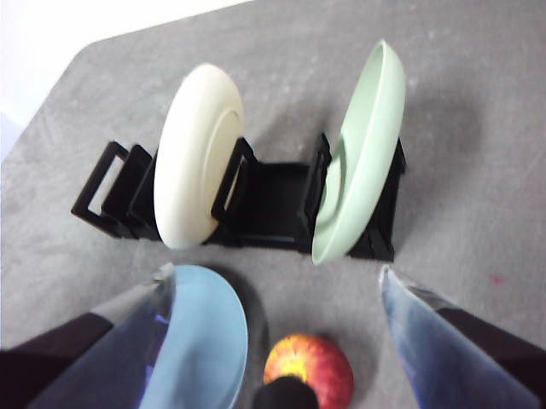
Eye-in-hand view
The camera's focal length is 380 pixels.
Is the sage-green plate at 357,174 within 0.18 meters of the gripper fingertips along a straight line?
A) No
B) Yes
B
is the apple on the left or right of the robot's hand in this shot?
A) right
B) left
A
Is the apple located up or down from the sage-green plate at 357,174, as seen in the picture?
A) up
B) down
B
